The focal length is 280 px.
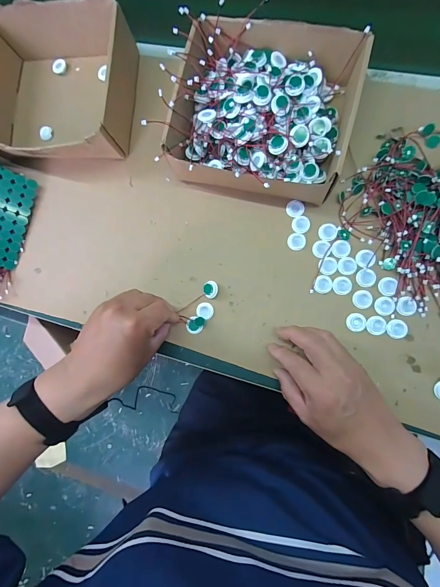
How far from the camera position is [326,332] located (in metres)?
0.325

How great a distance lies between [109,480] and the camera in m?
1.083

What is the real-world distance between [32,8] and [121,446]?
3.992 ft

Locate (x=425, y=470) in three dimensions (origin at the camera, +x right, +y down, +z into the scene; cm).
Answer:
(20.6, 17.8, 28.2)

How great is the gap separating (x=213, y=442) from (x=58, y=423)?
9.28 inches

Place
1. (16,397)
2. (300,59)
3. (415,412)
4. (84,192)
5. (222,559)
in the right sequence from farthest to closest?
1. (84,192)
2. (300,59)
3. (415,412)
4. (16,397)
5. (222,559)

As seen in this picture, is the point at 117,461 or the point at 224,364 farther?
the point at 117,461

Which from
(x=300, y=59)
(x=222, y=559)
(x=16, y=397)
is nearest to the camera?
(x=222, y=559)

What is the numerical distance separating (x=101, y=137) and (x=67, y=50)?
203mm

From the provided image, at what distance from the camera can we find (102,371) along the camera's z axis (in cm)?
29.6

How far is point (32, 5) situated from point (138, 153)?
0.227 meters

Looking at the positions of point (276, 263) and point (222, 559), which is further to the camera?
point (276, 263)

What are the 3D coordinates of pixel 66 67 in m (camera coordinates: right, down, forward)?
(-0.241, -0.352, 0.458)

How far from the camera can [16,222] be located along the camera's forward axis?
42.3 centimetres

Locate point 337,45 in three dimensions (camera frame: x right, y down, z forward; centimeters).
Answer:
(13.9, -29.3, 35.4)

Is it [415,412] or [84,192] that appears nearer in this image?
[415,412]

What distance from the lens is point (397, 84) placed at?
1.301 ft

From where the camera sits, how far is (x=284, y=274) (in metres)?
0.379

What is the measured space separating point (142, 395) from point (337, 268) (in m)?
0.957

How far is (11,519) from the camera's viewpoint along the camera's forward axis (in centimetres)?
107.1

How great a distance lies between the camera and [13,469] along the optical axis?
275 mm

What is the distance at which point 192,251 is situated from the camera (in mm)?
397

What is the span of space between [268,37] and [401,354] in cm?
42.1
